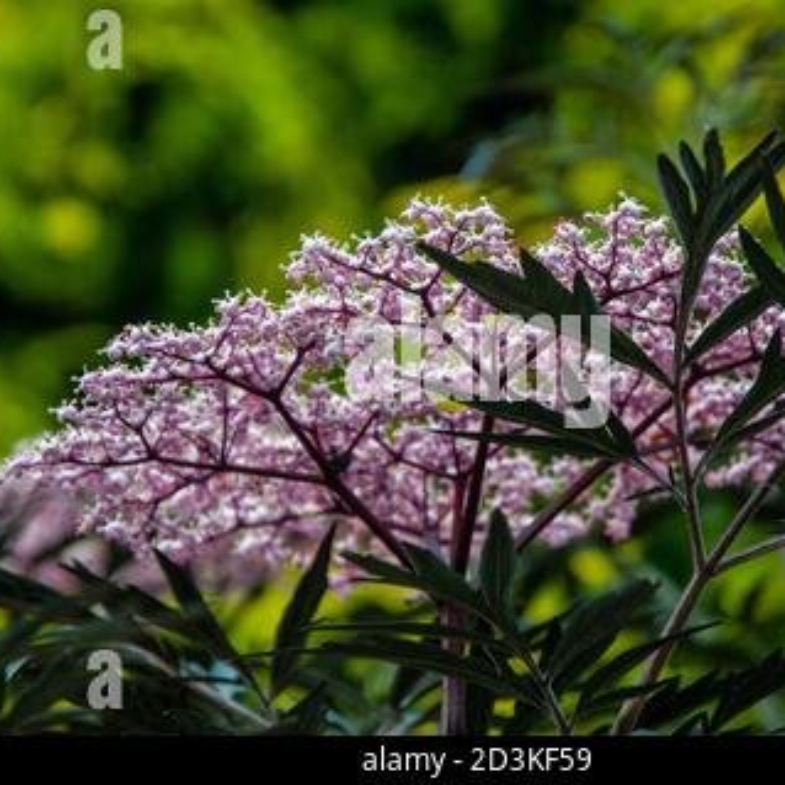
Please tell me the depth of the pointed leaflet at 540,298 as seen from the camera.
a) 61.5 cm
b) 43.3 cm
b
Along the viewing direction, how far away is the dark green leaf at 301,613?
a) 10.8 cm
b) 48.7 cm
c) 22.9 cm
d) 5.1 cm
b
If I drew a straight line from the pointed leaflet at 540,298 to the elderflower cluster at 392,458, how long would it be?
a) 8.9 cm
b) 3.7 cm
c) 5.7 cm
a
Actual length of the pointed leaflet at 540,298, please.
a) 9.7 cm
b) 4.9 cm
b
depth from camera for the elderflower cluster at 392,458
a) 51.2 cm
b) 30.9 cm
a
